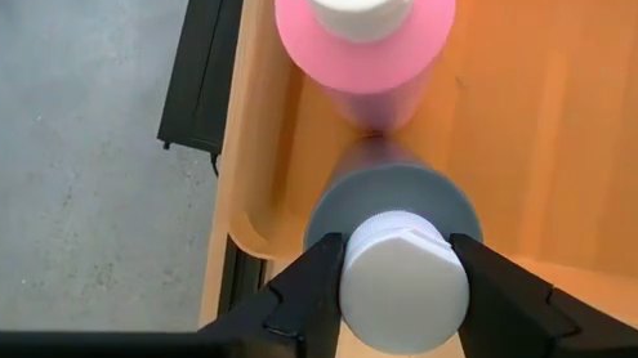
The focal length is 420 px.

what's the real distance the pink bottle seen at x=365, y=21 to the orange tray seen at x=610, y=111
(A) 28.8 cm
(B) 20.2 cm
B
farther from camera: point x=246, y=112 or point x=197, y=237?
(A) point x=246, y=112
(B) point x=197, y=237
B
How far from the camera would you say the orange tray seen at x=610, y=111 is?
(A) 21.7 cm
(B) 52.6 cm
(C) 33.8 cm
A
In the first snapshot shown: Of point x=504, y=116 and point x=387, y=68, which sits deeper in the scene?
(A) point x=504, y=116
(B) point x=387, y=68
A
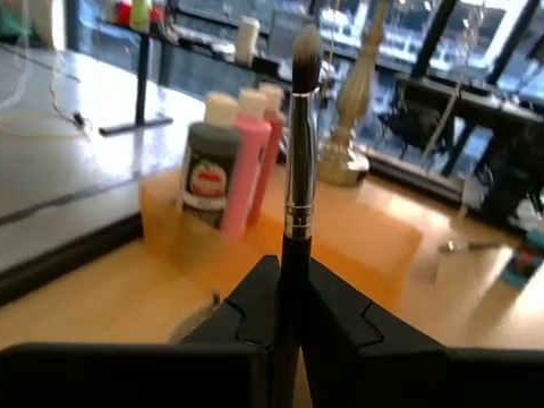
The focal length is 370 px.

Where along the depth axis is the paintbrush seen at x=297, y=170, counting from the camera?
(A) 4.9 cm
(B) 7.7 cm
B
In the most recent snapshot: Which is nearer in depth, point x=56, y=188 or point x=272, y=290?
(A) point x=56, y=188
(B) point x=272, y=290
B
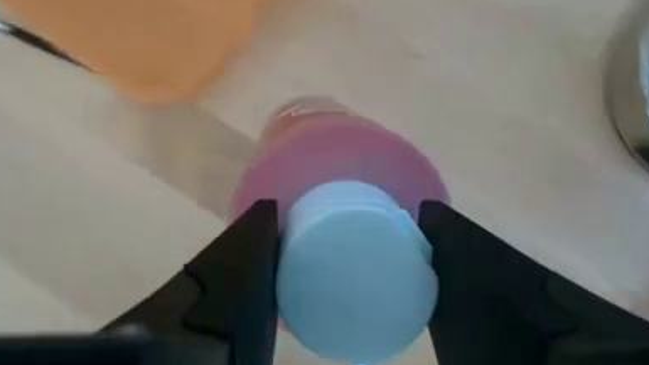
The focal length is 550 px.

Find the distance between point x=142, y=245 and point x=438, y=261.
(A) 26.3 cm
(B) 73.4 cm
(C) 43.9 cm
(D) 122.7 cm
A
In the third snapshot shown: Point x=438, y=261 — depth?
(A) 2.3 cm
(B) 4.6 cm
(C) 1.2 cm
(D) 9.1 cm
D
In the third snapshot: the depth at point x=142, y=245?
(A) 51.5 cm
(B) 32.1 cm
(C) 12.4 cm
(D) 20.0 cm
B
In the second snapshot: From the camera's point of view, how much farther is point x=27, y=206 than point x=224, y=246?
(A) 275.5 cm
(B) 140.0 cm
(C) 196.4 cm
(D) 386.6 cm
B
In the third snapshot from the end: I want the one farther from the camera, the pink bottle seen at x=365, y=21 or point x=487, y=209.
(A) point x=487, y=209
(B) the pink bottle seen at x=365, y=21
A
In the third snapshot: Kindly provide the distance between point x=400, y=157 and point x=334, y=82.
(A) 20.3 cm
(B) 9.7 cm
A
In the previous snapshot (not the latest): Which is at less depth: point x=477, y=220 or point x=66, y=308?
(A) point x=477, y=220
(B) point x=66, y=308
B
